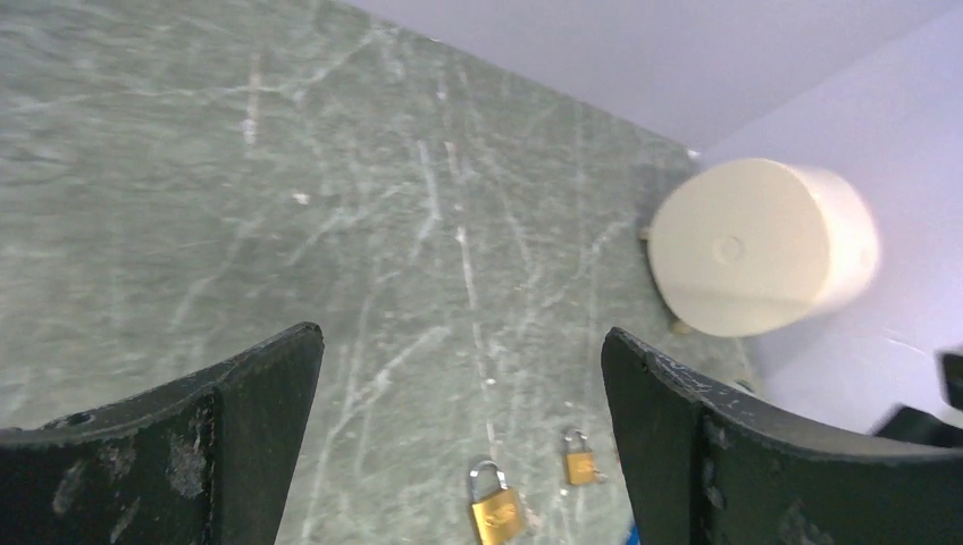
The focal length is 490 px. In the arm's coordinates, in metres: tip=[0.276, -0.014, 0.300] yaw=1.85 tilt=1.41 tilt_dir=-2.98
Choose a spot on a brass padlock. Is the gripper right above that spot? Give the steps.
Brass padlock: at (496, 510)
Spot straight below the gripper: (247, 445)
Error right in the image: about 0.222 m
Error up in the image: about -0.036 m
Image right, in the arm's axes = (cos(yaw), sin(yaw)) = (cos(1.85), sin(1.85)) = (-0.276, 0.961)
Image up, in the arm's axes = (-sin(yaw), cos(yaw)) = (-0.961, -0.276)
Move = error right * image right + error up * image up = 0.222 * (-0.276, 0.961) + (-0.036) * (-0.961, -0.276) = (-0.027, 0.223) m
Target = tip + move = (0.276, -0.014) + (-0.027, 0.223) = (0.249, 0.209) m
Distance to move = sqrt((-0.027)^2 + 0.223^2) = 0.225 m
Lined up (within 0.02 m)? 0.225 >= 0.02, so no
